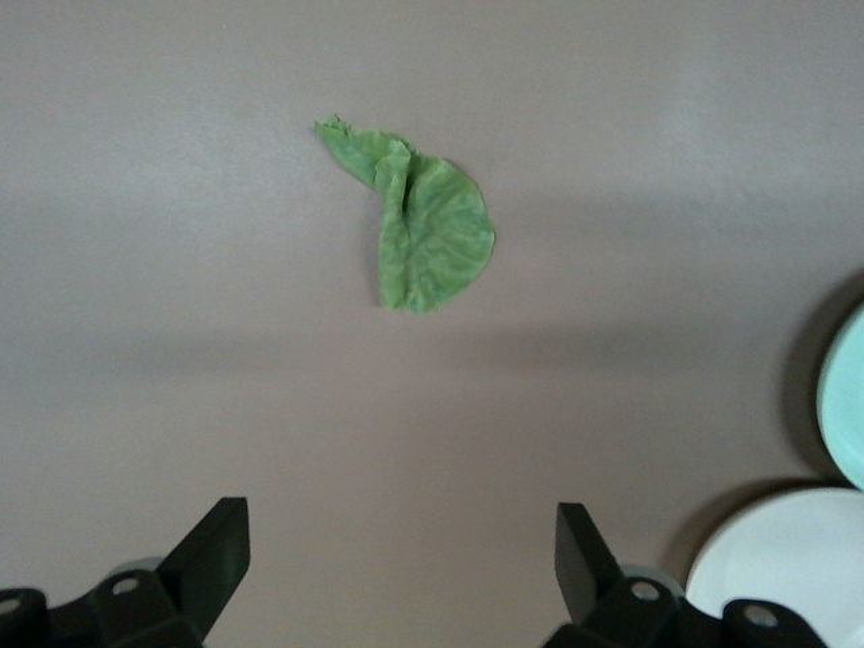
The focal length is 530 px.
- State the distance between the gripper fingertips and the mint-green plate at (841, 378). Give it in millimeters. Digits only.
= 386
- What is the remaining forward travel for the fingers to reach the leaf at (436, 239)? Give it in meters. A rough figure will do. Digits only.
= 0.21
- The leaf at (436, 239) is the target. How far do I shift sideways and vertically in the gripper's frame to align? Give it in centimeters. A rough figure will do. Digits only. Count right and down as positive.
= +1, -11
